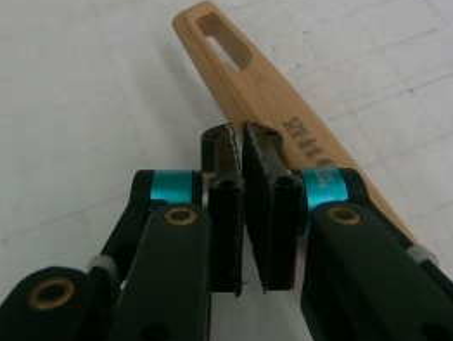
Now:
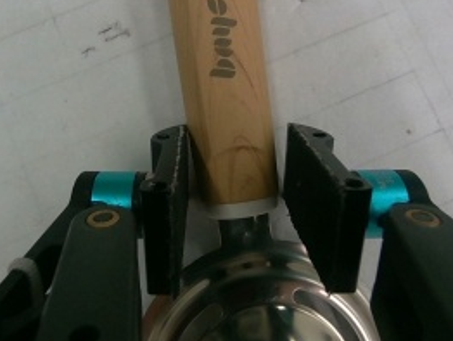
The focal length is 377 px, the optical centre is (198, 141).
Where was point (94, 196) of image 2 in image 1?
on the gripper
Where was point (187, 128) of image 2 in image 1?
on the gripper
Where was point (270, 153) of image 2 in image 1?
moved
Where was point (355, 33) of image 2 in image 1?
out of view
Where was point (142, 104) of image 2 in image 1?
hidden
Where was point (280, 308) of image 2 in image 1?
out of view
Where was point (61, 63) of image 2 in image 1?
hidden
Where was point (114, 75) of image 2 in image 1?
hidden
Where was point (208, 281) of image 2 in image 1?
out of view
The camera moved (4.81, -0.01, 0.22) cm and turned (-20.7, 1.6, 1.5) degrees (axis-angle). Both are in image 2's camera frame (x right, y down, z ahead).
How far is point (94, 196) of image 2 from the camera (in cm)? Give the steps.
Same point in image 1: it moves with the camera, so can't triangulate
Depth ≈ 7.2 cm
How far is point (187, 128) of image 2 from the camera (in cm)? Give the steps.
Same point in image 1: it moves with the camera, so can't triangulate
Depth ≈ 9.5 cm
